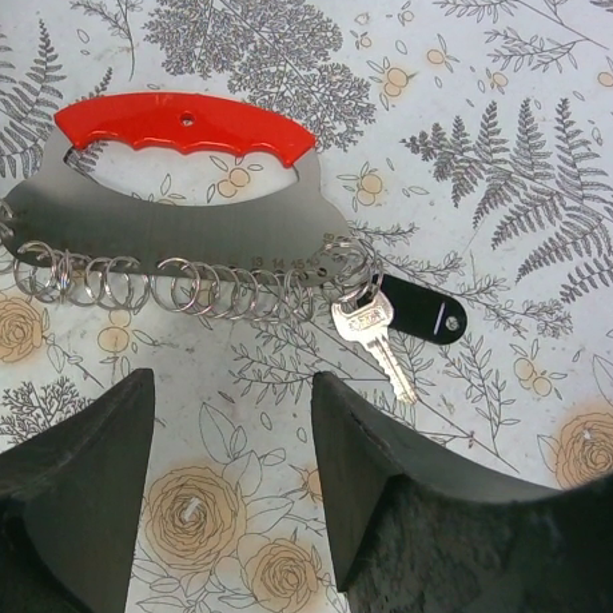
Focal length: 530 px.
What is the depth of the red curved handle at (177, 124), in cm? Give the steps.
Real span: about 11.7 cm
Endpoints: (56, 114), (315, 136)
Apparent span = sqrt((315 - 56)^2 + (136 - 114)^2) = 260 px
Distance = focal length * real span / apparent span = 530 * 11.7 / 260 = 23.9 cm
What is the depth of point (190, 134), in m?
0.233
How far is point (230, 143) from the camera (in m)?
0.234
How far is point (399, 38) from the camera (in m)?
0.257
